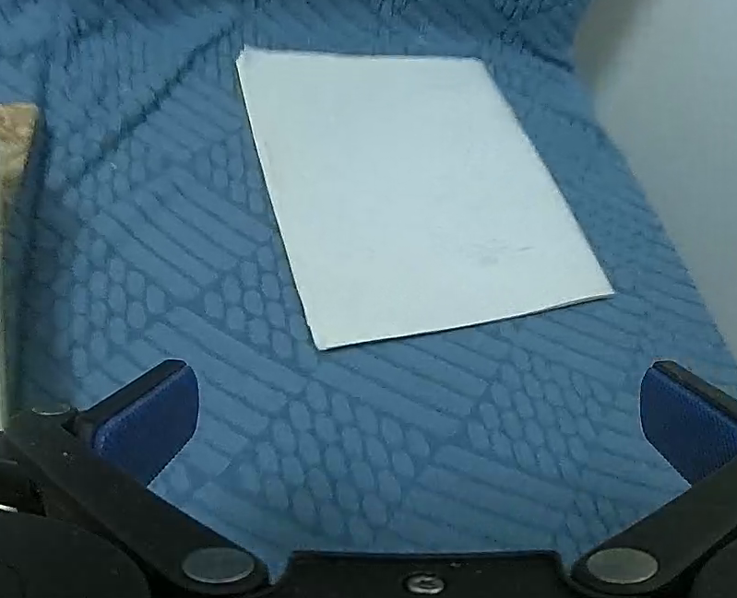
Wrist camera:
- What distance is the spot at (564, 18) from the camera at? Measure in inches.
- around 18.2 inches
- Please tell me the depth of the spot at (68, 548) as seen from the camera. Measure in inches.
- around 2.6 inches
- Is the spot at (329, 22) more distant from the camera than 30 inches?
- no
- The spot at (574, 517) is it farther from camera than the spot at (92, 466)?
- yes
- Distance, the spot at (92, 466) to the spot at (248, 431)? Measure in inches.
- around 7.9 inches
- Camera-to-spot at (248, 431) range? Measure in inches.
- around 11.2 inches
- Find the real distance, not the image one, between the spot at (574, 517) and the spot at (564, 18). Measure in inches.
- around 13.9 inches
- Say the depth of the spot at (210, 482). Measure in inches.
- around 10.6 inches
